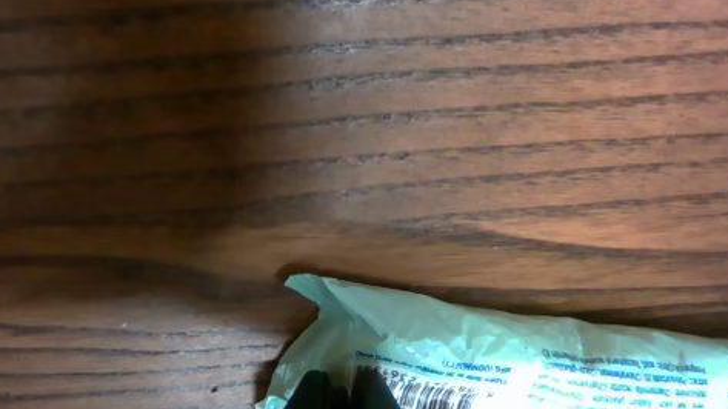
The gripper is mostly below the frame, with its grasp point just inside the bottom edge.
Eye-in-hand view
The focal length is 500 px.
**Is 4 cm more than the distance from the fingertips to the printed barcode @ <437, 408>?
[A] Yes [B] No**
[A] Yes

